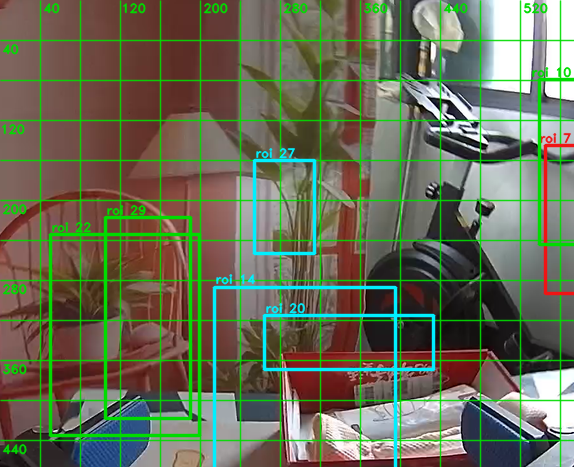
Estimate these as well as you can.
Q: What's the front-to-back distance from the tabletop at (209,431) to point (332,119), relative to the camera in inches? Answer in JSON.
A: {"value_in": 17}
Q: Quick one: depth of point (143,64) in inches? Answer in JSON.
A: {"value_in": 32}
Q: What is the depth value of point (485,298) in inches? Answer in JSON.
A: {"value_in": 49}
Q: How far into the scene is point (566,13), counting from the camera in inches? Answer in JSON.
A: {"value_in": 52}
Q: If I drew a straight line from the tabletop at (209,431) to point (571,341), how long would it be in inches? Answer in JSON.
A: {"value_in": 46}
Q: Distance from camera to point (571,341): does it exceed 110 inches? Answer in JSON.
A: {"value": false}
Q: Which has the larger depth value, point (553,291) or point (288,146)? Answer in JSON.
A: {"value": "point (553,291)"}
